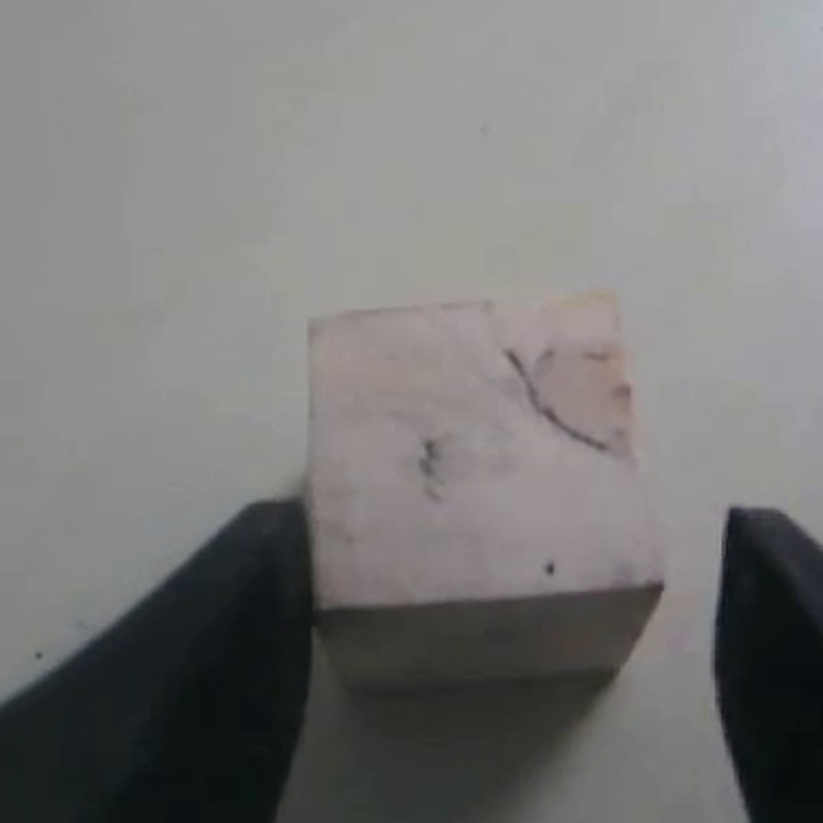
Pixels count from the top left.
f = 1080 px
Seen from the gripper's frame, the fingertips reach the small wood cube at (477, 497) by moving 0.2 in left, 0.5 in up and 0.2 in back.
